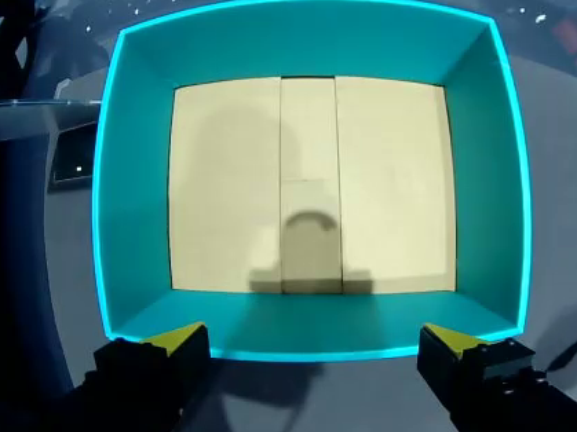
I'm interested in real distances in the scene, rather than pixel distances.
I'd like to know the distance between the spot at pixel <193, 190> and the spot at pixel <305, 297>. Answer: 18.4 cm
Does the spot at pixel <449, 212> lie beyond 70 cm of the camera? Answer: no
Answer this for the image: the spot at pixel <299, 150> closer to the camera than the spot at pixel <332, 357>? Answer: no
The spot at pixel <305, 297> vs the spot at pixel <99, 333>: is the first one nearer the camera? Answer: yes
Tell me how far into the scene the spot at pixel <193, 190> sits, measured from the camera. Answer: 34.4 cm
